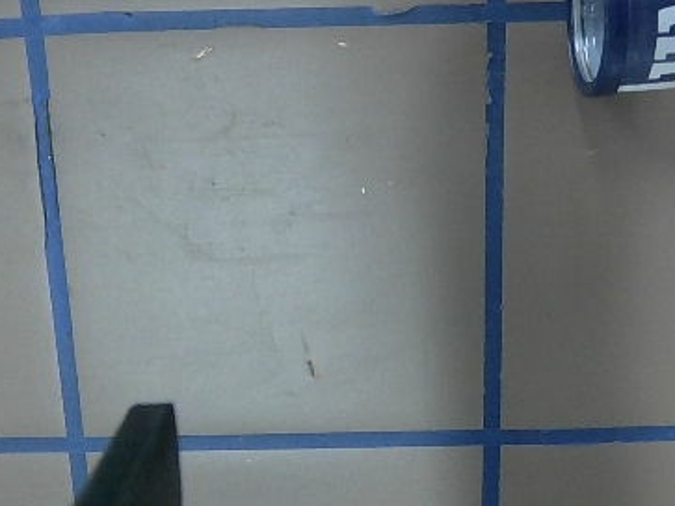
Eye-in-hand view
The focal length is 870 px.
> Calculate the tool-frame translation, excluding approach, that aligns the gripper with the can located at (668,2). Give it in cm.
Shift 10.8 centimeters right and 7.9 centimeters up.
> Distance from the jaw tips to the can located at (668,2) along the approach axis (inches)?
The can located at (668,2): 9.2 inches.
